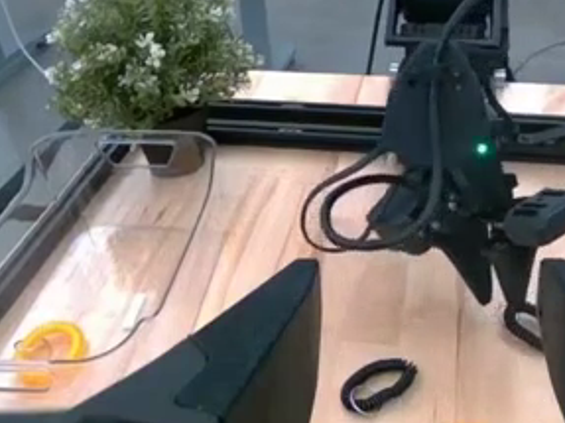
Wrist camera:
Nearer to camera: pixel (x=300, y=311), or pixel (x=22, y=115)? Pixel (x=300, y=311).
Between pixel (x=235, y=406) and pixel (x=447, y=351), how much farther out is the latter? 43.8 centimeters.
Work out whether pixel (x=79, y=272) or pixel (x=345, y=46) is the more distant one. Pixel (x=345, y=46).
